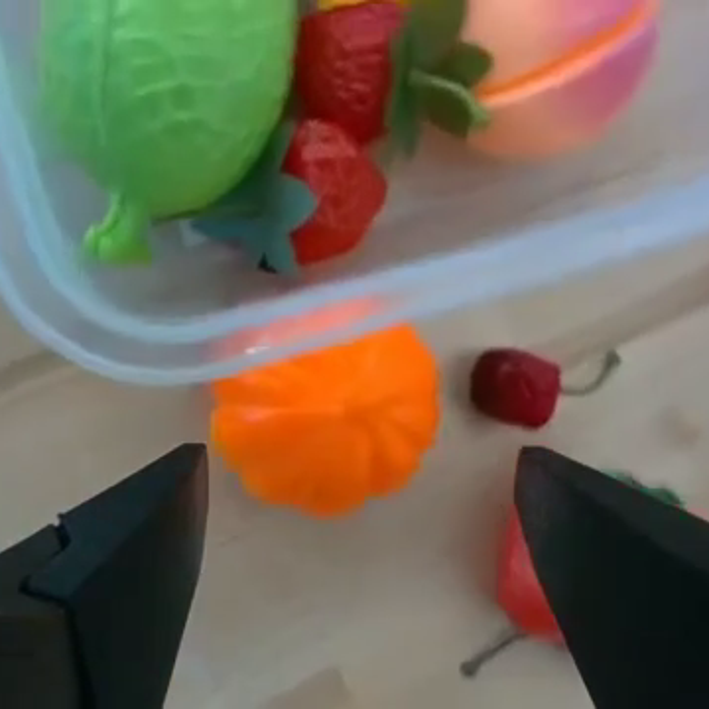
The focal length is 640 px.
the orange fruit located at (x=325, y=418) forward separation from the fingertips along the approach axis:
20 millimetres.
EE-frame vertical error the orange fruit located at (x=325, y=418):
Up by 1 millimetre.
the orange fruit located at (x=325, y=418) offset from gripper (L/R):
Left by 6 millimetres.
